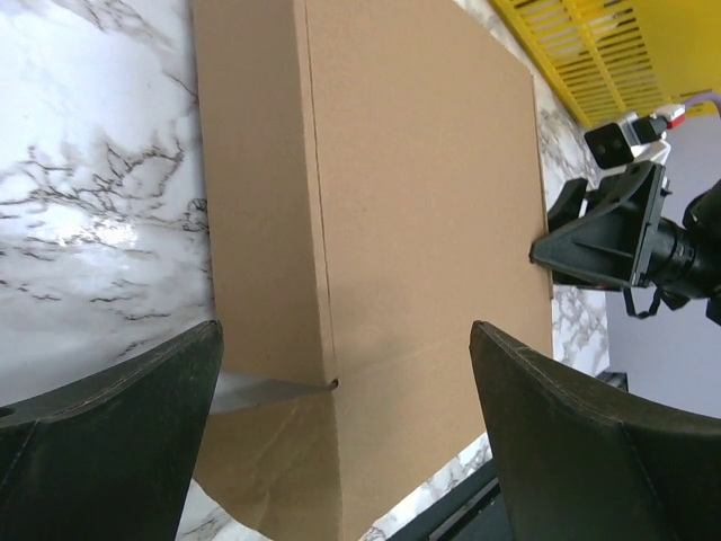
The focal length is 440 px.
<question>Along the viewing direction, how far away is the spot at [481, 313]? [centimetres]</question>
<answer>About 25.3 centimetres.</answer>
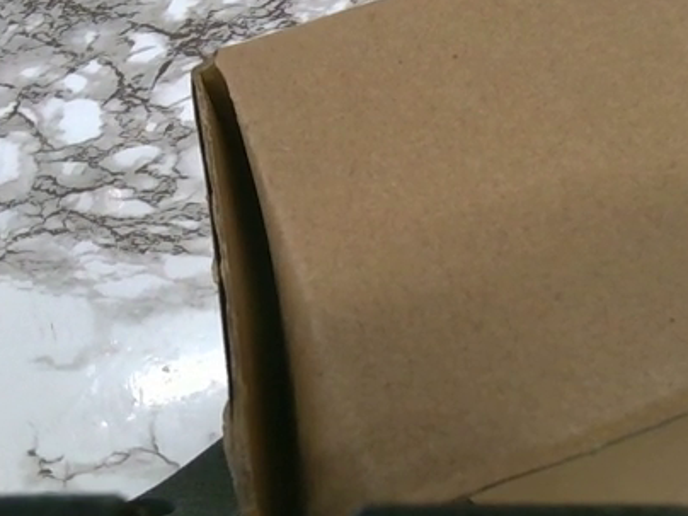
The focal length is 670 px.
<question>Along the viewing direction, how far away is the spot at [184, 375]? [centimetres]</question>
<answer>About 27.6 centimetres.</answer>
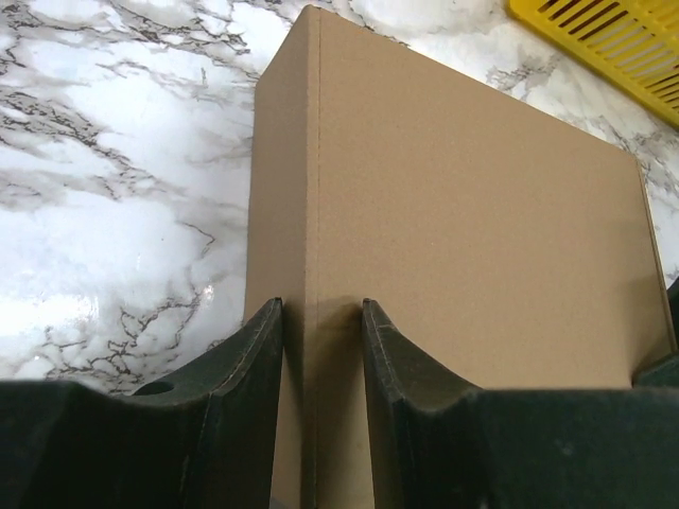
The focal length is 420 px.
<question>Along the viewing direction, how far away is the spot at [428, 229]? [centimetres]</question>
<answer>About 16.9 centimetres.</answer>
